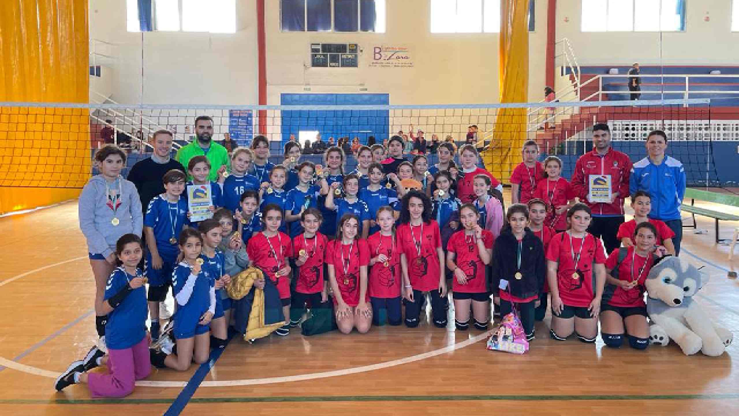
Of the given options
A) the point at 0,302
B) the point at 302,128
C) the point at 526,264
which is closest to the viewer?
the point at 526,264

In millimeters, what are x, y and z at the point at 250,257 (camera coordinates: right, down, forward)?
(-1091, 451, 5219)

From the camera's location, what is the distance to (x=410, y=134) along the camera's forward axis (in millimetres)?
17875

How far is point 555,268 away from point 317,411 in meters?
2.52

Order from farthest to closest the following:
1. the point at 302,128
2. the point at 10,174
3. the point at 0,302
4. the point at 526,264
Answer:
the point at 302,128, the point at 10,174, the point at 0,302, the point at 526,264

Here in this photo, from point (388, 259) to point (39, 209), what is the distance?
1212 cm

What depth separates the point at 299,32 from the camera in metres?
20.6

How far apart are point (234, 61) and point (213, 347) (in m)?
17.2

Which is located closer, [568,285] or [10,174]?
[568,285]

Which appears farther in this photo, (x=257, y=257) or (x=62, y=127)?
(x=62, y=127)

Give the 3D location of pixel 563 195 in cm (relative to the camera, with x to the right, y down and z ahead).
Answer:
(206, -13, 605)

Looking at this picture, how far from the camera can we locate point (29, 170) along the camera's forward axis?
13.0 meters

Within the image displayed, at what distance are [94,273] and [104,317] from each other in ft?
1.36

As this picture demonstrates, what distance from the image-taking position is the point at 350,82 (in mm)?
20844

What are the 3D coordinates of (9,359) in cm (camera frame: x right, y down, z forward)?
(-291, 122, 461)

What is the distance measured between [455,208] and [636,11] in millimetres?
18748

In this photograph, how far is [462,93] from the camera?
20766 millimetres

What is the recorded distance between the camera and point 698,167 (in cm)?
1747

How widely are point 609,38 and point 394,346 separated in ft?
63.9

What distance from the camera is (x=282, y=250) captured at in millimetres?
5230

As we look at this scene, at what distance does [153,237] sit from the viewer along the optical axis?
491cm

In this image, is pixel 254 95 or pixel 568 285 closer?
pixel 568 285

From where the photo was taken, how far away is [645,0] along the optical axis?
67.9 feet
